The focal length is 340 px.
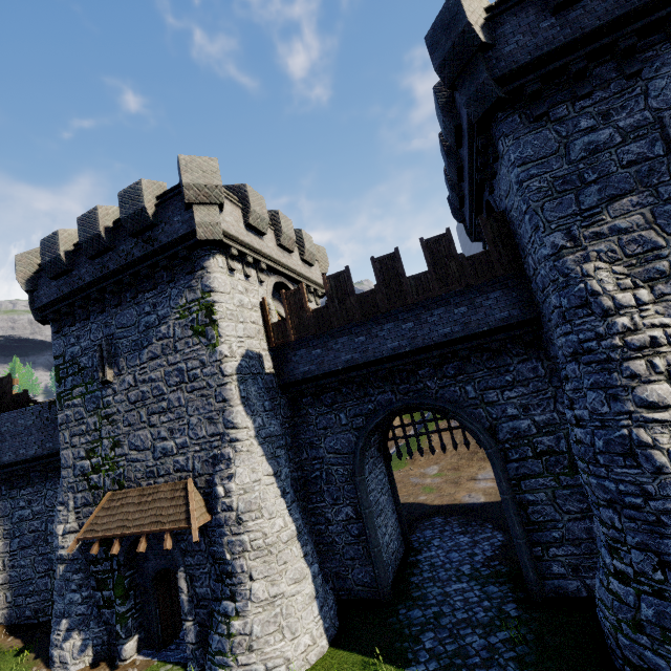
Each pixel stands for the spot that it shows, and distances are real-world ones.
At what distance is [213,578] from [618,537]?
11.5 m

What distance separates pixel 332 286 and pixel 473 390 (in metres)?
6.43

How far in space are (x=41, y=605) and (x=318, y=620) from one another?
15.1 m

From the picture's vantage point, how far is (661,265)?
24.6 feet

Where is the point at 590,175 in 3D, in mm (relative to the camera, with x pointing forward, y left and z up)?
(8148, -6200, 3883)

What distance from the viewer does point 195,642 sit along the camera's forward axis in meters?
11.0

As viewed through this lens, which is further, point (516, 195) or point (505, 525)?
point (505, 525)

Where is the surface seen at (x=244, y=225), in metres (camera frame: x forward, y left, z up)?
(14.21, 3.84, 4.64)

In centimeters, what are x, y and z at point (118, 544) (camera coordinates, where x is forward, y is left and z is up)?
(1162, 750, -724)

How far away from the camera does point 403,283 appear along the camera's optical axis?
40.1 feet

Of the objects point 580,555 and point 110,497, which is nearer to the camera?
point 580,555

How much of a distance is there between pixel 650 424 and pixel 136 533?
48.3 feet

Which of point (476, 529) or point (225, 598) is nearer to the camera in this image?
point (225, 598)

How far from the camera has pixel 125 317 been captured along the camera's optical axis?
1384 cm

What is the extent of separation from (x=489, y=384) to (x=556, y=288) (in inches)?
166

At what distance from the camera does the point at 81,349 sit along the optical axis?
48.2 feet

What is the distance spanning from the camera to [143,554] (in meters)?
13.0

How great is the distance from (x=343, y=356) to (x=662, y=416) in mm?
8951

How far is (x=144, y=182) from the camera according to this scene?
1279 cm

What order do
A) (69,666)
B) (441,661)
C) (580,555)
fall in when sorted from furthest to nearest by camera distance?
(69,666)
(580,555)
(441,661)

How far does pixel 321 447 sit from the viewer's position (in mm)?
13625

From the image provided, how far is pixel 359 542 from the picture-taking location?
1272 centimetres

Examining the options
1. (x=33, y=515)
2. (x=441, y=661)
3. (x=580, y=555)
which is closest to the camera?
(x=441, y=661)
